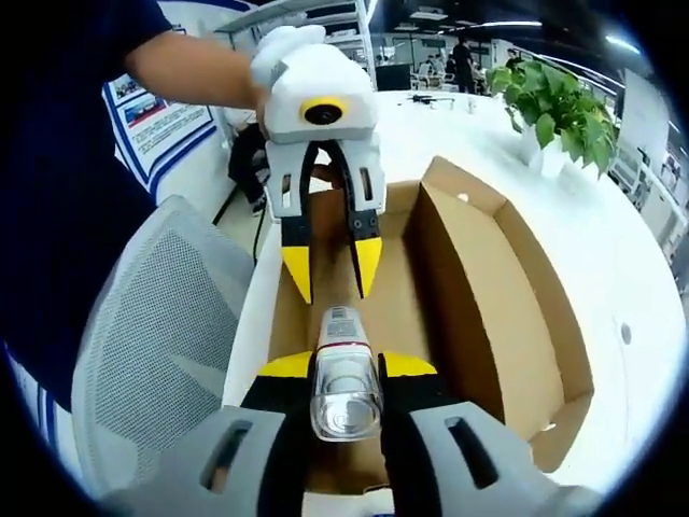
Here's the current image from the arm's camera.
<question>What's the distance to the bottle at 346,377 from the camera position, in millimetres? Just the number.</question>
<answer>82</answer>
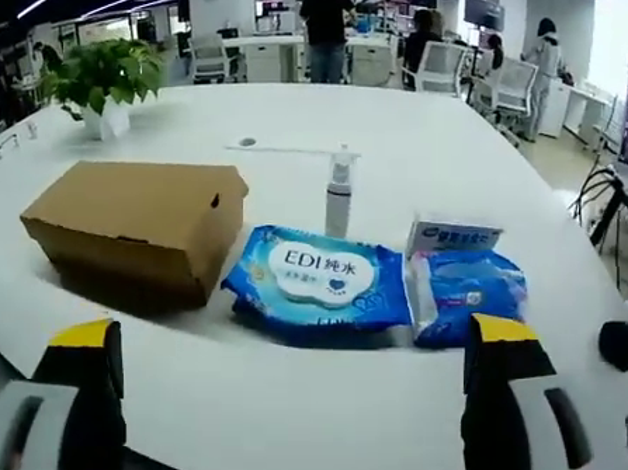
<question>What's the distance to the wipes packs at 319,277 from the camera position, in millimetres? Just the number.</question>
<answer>300</answer>
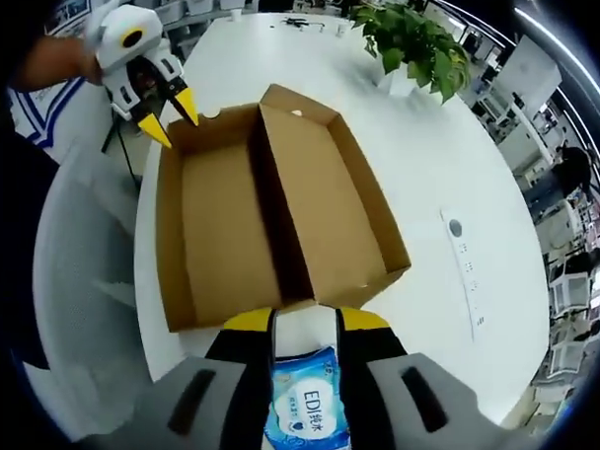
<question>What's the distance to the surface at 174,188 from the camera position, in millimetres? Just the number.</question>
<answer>270</answer>
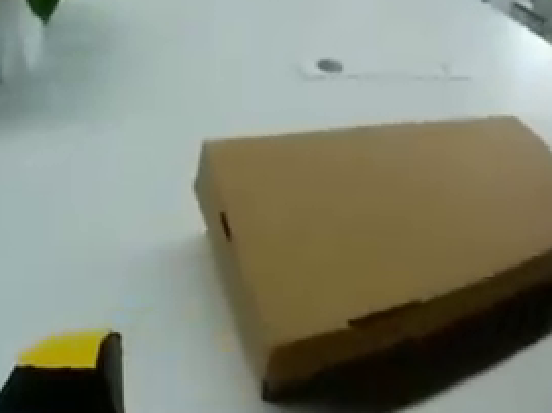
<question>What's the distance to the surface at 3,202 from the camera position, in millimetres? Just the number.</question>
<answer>343</answer>
